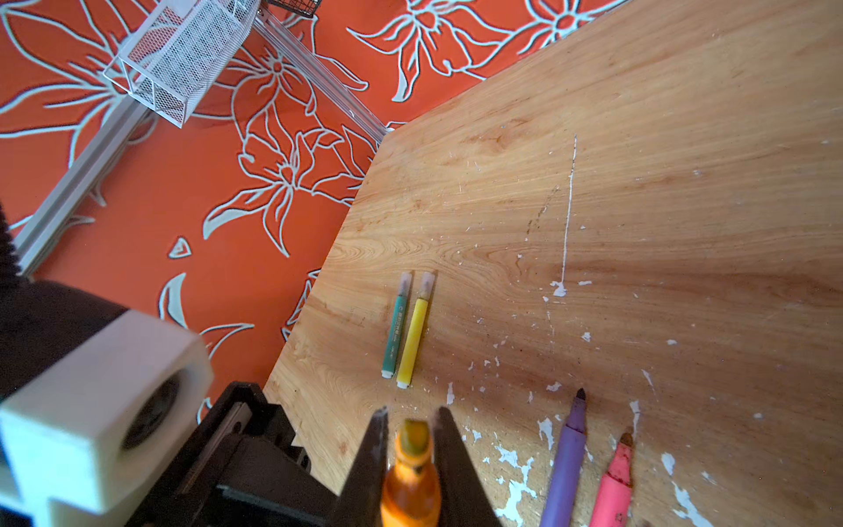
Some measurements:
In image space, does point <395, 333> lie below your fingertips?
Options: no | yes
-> no
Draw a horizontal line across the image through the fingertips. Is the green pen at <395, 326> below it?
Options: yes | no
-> no
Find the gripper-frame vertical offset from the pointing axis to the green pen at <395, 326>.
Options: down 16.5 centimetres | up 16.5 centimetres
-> down 16.5 centimetres
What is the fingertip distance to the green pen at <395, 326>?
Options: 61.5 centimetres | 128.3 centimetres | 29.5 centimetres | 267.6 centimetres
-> 29.5 centimetres
